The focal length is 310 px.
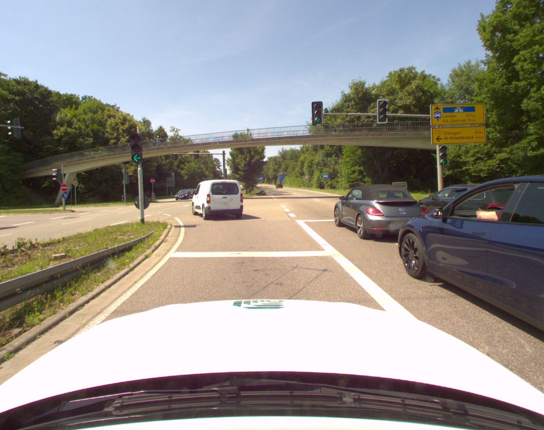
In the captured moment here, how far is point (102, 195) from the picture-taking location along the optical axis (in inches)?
1794

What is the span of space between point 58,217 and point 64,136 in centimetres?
3017

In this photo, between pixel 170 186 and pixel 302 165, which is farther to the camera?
pixel 302 165

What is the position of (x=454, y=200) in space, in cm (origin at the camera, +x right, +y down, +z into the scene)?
(244, -20, 436)

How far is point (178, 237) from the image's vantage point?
9.39m

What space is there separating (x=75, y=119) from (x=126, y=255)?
56.0 m

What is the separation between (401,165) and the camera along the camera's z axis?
46813 mm

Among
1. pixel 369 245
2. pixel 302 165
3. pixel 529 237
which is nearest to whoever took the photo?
pixel 529 237

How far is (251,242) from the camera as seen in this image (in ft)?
27.5

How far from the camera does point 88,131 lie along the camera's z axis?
51608 millimetres

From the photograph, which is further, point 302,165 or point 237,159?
point 302,165

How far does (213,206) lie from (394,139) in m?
22.5

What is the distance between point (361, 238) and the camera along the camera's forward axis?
8.86 m

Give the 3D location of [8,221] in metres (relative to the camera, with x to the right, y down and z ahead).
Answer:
(-17.19, 0.40, 19.64)

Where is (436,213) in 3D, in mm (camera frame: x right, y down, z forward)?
(2354, -46, 4692)

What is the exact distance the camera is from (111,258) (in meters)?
6.02

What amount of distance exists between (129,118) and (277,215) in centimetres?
4788

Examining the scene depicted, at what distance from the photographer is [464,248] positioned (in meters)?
3.94

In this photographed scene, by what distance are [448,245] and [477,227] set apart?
56cm

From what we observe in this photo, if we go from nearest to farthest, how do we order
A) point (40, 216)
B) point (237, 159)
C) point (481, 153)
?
point (40, 216) → point (481, 153) → point (237, 159)

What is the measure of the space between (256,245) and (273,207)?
12.7 metres

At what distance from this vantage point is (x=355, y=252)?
703cm

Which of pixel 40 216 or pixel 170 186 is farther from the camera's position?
pixel 170 186
